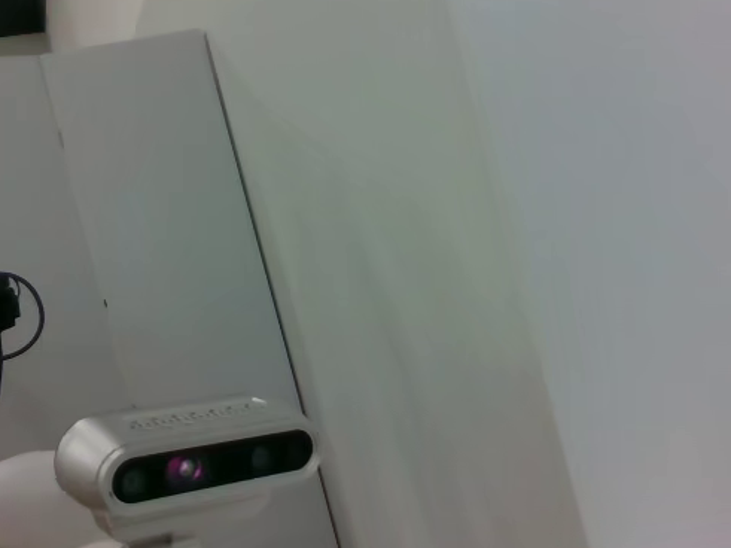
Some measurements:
depth to the surface at <457, 398>: 4.2 feet
depth to the surface at <447, 194>: 3.8 feet
depth to the surface at <151, 353>: 6.4 feet
